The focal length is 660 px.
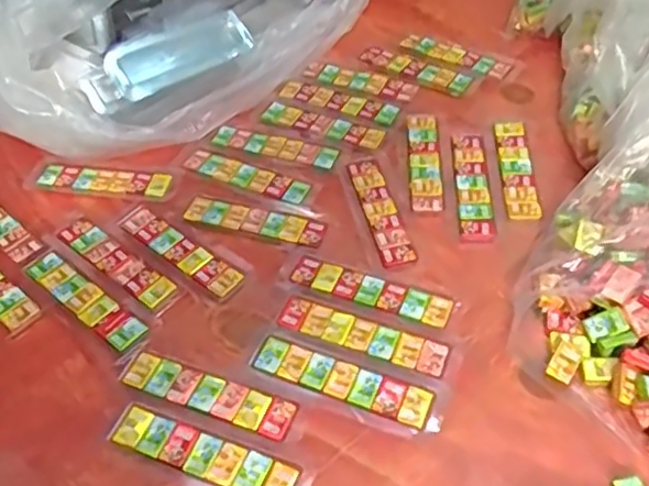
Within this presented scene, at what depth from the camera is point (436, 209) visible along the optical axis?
535 millimetres

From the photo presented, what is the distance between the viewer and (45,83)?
57.8cm

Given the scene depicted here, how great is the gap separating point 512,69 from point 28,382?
1.695 feet

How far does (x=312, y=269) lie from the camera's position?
0.496 meters

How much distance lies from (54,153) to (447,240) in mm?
355

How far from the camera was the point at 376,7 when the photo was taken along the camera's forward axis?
74.0 cm

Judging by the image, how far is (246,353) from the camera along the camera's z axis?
45.6cm

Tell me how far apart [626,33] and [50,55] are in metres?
0.494

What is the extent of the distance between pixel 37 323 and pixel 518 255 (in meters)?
0.364

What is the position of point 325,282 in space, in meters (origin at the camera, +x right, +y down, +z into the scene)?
(0.000, 0.029, 0.486)

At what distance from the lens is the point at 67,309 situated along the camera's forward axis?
490 millimetres

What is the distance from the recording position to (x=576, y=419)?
0.416 metres

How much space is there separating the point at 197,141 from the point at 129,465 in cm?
30.1

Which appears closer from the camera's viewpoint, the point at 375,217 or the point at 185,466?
the point at 185,466

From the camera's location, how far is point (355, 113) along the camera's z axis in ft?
2.036

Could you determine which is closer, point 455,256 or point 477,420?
point 477,420

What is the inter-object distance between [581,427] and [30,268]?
41.5cm

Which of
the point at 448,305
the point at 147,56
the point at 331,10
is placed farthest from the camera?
the point at 331,10

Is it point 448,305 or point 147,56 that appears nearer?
point 448,305

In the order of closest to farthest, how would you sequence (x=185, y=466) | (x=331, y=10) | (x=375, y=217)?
1. (x=185, y=466)
2. (x=375, y=217)
3. (x=331, y=10)

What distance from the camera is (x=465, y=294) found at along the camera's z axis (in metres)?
0.486

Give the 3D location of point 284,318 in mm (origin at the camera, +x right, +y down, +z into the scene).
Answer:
(-28, 53, 467)

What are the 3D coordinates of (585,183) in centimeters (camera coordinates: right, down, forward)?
(19.6, -4.5, 49.2)
